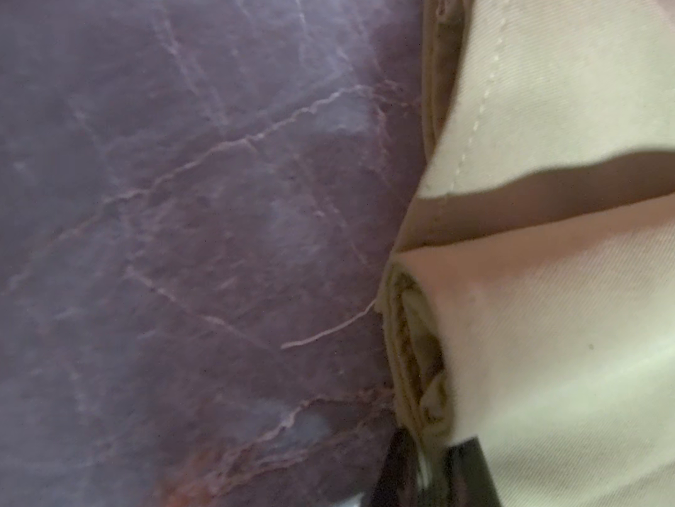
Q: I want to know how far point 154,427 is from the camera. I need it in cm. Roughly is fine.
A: 9 cm.
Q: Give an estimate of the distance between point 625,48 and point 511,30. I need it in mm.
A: 30 mm.
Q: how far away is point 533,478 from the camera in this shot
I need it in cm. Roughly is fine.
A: 10 cm.
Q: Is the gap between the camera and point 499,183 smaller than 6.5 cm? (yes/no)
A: No.
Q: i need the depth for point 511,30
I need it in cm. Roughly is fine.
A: 7 cm.
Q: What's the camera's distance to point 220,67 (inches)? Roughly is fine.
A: 3 in.
